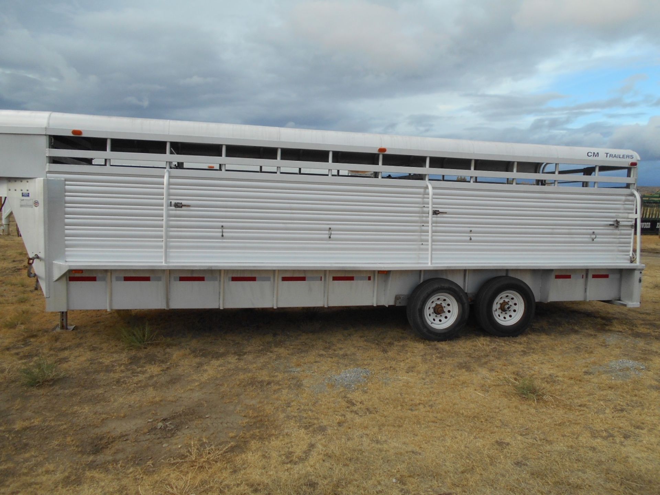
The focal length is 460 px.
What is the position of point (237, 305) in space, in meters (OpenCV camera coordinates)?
(-1.26, 0.79, 6.25)

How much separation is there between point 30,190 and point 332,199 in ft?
12.4

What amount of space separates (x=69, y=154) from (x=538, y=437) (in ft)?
19.6

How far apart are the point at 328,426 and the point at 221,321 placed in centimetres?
373

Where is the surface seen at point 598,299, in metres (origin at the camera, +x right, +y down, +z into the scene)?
(4.26, 0.83, 7.27)

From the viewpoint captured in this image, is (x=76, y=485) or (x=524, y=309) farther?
(x=524, y=309)

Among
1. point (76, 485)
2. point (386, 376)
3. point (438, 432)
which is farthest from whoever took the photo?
point (386, 376)

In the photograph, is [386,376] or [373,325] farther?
[373,325]

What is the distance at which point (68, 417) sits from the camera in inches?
170

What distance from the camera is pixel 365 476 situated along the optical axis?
11.4 feet

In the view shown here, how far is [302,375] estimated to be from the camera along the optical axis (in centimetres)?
542

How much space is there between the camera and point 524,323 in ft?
22.9

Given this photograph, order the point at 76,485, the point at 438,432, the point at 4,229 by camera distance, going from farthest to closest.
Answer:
the point at 4,229, the point at 438,432, the point at 76,485

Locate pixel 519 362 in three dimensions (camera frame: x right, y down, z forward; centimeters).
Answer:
(247, 150, 596)

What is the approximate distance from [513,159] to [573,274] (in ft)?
6.82

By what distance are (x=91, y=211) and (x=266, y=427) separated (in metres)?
3.55

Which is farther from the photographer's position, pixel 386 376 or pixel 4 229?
pixel 4 229

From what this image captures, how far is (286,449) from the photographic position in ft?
12.5

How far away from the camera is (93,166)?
568 cm

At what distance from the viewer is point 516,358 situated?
242 inches

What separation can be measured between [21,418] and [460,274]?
5640 millimetres

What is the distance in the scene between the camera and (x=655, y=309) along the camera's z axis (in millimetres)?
8945

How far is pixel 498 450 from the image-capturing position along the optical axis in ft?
12.6
